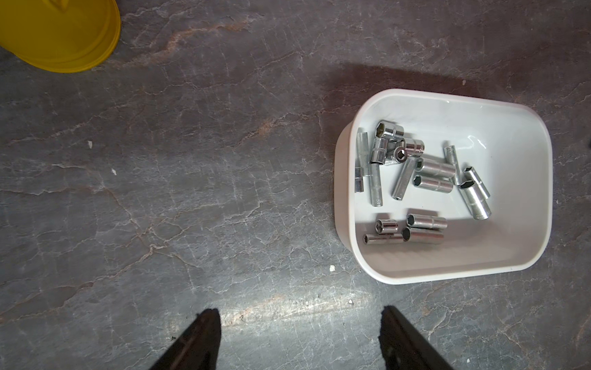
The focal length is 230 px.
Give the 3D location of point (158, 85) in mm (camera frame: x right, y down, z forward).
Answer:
(-130, -88, 224)

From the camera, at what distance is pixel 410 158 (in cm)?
27.1

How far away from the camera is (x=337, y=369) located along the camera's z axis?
262 mm

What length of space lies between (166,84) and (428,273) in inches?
11.90

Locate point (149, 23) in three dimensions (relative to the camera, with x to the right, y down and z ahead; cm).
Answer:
(-13.7, -14.2, 22.3)

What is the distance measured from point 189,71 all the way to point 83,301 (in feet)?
0.719

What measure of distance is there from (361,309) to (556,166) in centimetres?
36.6

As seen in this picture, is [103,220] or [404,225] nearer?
[103,220]

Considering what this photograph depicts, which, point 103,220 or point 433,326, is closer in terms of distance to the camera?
point 103,220

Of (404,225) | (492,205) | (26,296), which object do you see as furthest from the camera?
(492,205)

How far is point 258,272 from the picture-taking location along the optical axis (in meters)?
0.243

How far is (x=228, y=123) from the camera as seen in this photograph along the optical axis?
0.238 meters

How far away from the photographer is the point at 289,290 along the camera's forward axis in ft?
0.820

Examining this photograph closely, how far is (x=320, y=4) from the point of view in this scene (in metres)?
0.261

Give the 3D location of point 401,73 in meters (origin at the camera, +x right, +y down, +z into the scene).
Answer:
(0.131, -0.129, 0.284)

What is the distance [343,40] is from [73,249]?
13.08 inches

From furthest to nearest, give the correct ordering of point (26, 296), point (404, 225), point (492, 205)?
1. point (492, 205)
2. point (404, 225)
3. point (26, 296)

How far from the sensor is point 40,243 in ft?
0.660

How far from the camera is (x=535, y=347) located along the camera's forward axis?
334mm

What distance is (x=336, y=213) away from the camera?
0.242 metres

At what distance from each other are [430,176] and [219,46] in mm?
279

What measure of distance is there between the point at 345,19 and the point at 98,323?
0.382 metres

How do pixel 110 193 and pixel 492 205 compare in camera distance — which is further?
pixel 492 205
